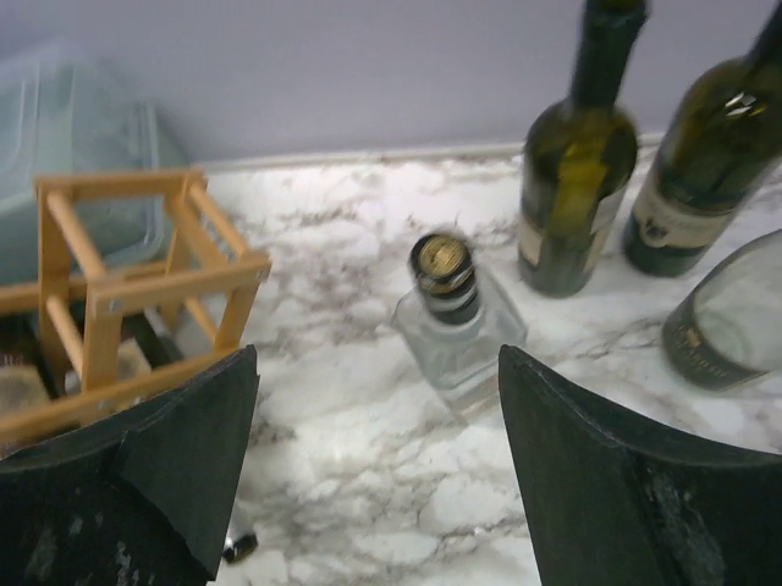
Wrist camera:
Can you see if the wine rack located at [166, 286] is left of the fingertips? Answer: yep
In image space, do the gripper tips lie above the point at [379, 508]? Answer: yep
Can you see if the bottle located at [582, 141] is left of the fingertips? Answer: nope
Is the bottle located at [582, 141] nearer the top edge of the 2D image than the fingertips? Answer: yep
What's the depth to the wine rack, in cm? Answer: 31.5
